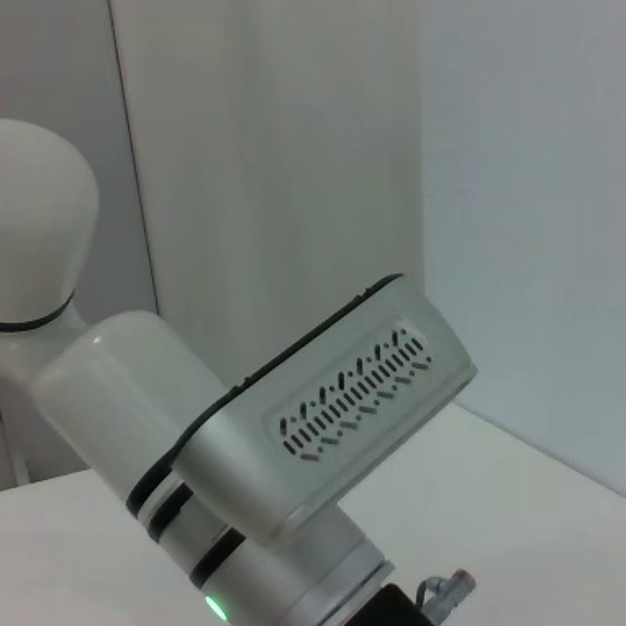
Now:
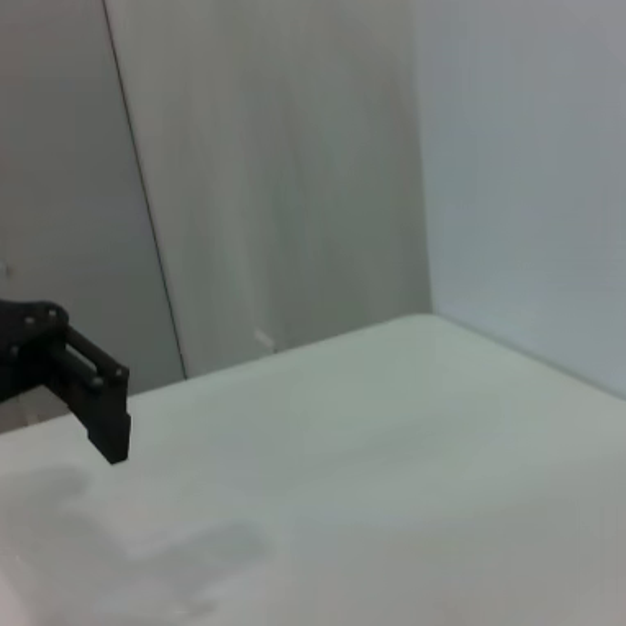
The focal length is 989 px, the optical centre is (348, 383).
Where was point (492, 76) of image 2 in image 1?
[496, 167]
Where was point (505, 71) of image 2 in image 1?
[509, 164]
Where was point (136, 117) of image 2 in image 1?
[143, 172]
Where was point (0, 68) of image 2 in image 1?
[12, 118]
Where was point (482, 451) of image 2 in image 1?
[472, 538]
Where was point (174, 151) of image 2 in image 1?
[178, 208]
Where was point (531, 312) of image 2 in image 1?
[525, 397]
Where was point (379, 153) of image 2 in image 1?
[381, 225]
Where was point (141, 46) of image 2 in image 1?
[152, 105]
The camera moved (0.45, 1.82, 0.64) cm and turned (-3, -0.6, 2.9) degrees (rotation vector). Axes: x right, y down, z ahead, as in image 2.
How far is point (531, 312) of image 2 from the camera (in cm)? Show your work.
Same point in image 1: (525, 397)
Lens distortion: small
Without the rotation = (525, 397) rotated by (3, 0.6, -2.9) degrees = (535, 336)
Parallax in y = 336 - 312 = 24 px
Pixels from centre = 336 - 383 = -47 px
Depth = (focal length * move down - pixels from centre * move ahead) / parallax = (989 * 1.82 - (-47) * 0.64) / 24 = (1799.98 - (-30.08)) / 24 = 1830.06 / 24 = 76.3 cm
